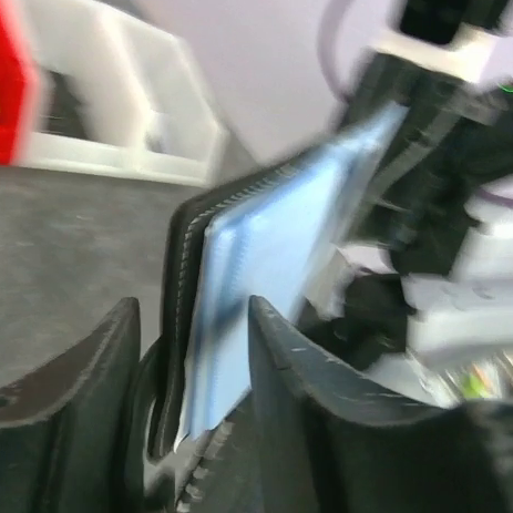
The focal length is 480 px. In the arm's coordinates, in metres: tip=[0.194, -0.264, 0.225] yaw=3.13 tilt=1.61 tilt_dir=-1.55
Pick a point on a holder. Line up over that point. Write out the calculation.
Holder: pixel (276, 235)
Where the gripper would land: (193, 308)
Gap right in the picture ≈ 0.006 m
Gap up in the picture ≈ 0.012 m
Picture right, in the arm's axes = (cos(yaw), sin(yaw)) = (cos(3.13), sin(3.13)) = (-1.000, 0.012)
Picture up, in the arm's axes = (-sin(yaw), cos(yaw)) = (-0.012, -1.000)
Move = gap right · picture right + gap up · picture up = 0.006 · (-1.000, 0.012) + 0.012 · (-0.012, -1.000) = (-0.006, -0.012) m
Goal = tip + move = (0.194, -0.264) + (-0.006, -0.012) = (0.188, -0.276) m
Distance to move = √((-0.006)² + (-0.012)²) = 0.013 m
Lined up already (within 0.02 m)? 0.013 < 0.02, so yes
